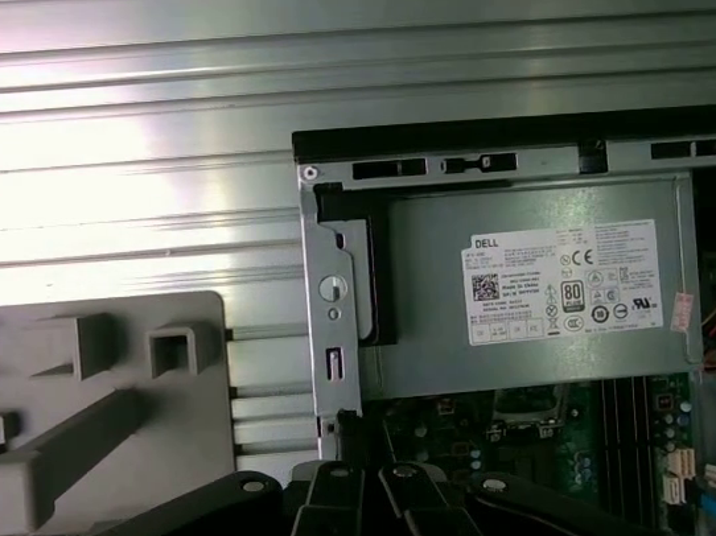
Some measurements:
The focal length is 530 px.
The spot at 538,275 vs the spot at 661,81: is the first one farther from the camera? Nope
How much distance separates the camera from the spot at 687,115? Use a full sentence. In camera coordinates, the spot at 687,115 has a depth of 19.8 centimetres.
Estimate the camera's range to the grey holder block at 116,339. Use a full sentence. The image puts the grey holder block at 116,339 at a depth of 34.4 centimetres.
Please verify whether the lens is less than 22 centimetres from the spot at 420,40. Nope
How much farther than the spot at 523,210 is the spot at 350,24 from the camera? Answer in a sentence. The distance from the camera to the spot at 350,24 minus the distance to the spot at 523,210 comes out to 15.1 centimetres.
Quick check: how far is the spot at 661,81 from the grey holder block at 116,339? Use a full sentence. The distance of the spot at 661,81 from the grey holder block at 116,339 is about 41.2 centimetres.
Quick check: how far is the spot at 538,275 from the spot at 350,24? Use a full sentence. As the crow flies, the spot at 538,275 to the spot at 350,24 is 23.8 centimetres.
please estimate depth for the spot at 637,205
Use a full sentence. The image puts the spot at 637,205 at a depth of 20.8 centimetres.
